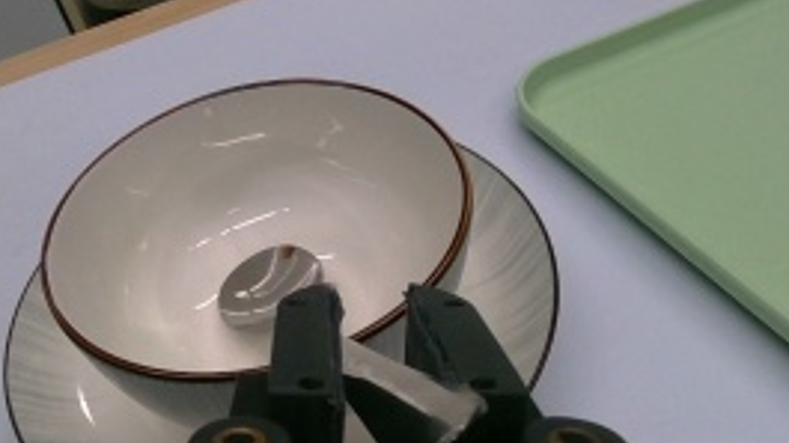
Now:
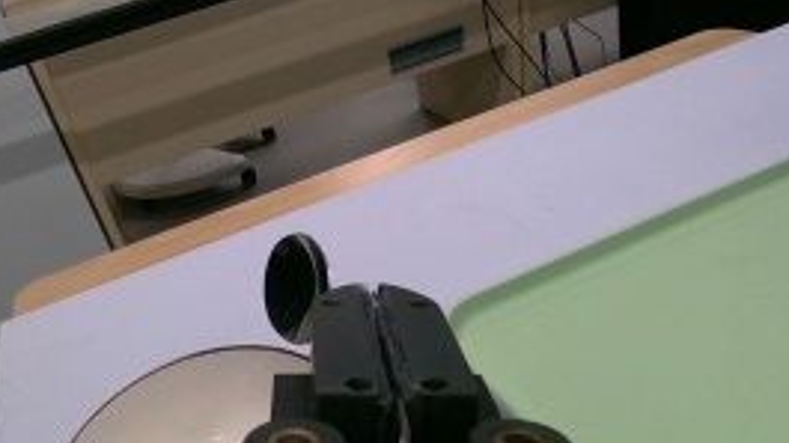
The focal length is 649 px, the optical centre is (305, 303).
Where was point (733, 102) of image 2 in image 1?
out of view
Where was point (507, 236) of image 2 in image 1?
out of view
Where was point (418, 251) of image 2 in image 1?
[473, 15]
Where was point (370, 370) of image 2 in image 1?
on the gripper
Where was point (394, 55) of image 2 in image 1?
out of view
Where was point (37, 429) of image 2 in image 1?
[18, 214]
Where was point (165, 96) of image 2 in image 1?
out of view
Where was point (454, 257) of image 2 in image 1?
[519, 20]
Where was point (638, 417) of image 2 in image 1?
[768, 195]
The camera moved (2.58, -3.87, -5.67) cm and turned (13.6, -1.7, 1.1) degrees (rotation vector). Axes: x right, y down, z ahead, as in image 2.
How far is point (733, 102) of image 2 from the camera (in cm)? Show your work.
In image 1: out of view, so can't triangulate
Depth by eye ~ 51.4 cm
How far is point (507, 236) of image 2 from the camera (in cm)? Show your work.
In image 1: out of view, so can't triangulate
Depth by eye ~ 42.9 cm
